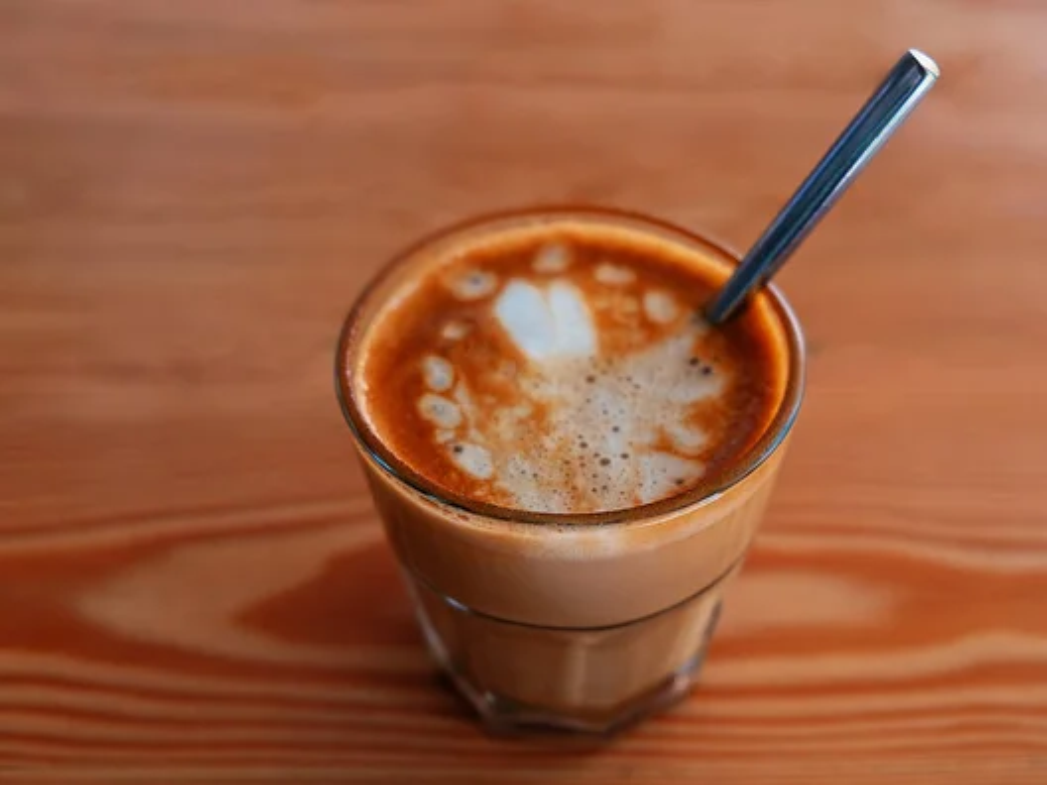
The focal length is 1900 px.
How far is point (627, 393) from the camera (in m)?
0.370
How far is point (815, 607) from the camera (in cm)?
40.3
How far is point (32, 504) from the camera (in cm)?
41.4
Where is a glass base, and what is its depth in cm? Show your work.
Location: (568, 663)
Edge pixels: (433, 655), (698, 667)
Span in the image = sqrt((698 - 433)^2 + (667 - 655)^2) = 265 px
Actual span ≈ 5.4 cm
Distance from the camera = focal length * actual span / span in the image = 1900 * 5.4 / 265 = 38.7 cm
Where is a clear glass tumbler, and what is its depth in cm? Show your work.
Location: (570, 569)
Edge pixels: (522, 213), (593, 732)
Span in the image = sqrt((593 - 522)^2 + (732 - 213)^2) = 524 px
Actual span ≈ 9.9 cm
Distance from the camera = focal length * actual span / span in the image = 1900 * 9.9 / 524 = 35.9 cm
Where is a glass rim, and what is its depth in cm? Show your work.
Location: (554, 518)
Edge pixels: (336, 367), (804, 391)
Span in the image = sqrt((804 - 336)^2 + (391 - 367)^2) = 469 px
Actual span ≈ 8.5 cm
Distance from the camera = focal length * actual span / span in the image = 1900 * 8.5 / 469 = 34.4 cm
